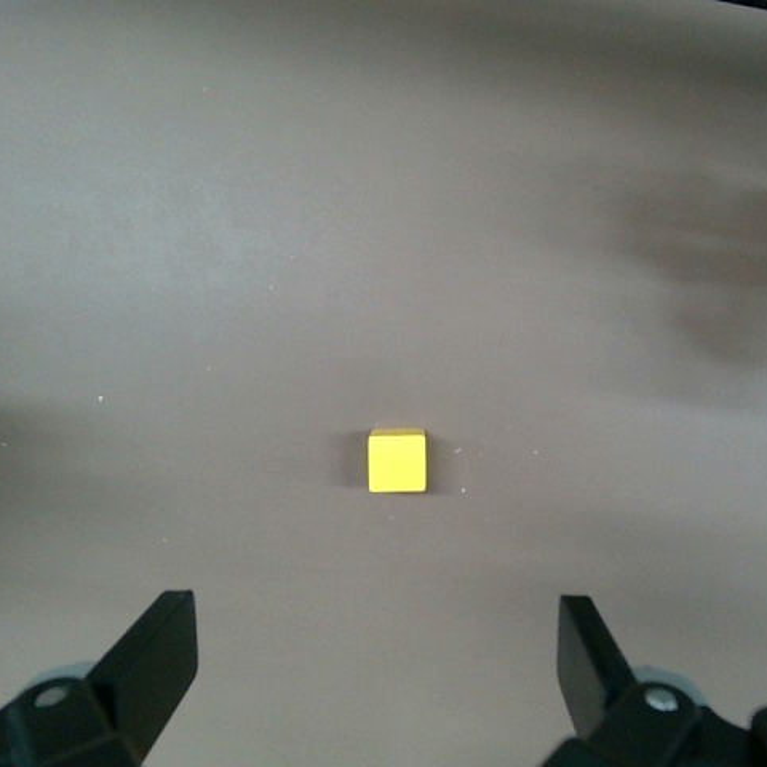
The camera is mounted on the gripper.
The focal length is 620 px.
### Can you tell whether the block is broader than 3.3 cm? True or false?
true

